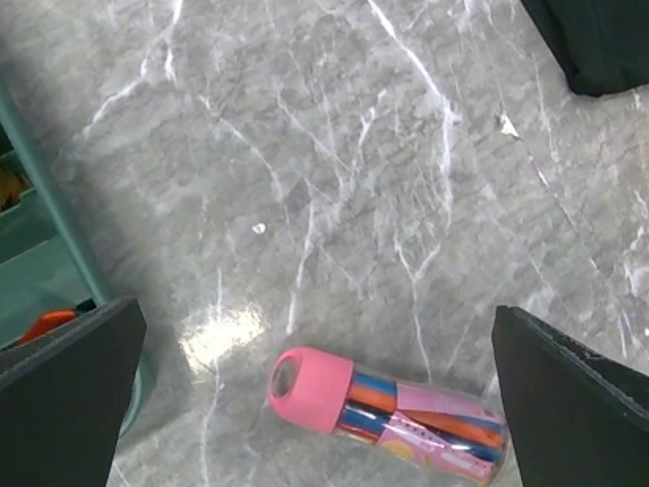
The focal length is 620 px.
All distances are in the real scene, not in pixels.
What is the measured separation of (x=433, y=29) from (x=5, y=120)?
26.9 cm

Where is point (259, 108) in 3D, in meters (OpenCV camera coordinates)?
(-0.041, -0.086, 0.395)

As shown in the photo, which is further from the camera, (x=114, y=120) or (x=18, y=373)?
(x=114, y=120)

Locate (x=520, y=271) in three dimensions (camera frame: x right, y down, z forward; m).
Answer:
(0.125, 0.018, 0.391)

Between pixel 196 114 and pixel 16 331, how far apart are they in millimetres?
167

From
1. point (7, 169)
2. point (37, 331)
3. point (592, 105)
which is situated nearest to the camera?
point (37, 331)

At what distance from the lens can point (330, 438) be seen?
0.36 meters

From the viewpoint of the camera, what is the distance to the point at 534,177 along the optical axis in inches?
15.84

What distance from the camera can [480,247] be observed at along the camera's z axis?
1.283ft

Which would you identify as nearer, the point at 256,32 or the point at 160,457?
the point at 160,457

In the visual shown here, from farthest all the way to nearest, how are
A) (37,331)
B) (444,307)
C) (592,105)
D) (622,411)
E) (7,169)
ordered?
(592,105), (444,307), (7,169), (37,331), (622,411)

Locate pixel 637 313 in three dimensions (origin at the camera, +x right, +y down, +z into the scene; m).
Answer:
(0.202, 0.045, 0.392)

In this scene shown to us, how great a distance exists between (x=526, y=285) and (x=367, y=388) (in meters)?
0.13

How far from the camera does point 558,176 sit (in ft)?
1.33

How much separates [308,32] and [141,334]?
0.30m

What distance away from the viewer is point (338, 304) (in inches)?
14.86

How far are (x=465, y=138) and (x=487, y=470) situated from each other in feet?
0.67

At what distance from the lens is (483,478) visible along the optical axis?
12.84 inches

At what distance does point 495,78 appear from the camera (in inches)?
16.25

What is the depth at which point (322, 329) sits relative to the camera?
0.37 m

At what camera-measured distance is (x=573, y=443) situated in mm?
97

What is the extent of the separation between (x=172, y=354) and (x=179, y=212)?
0.09 m
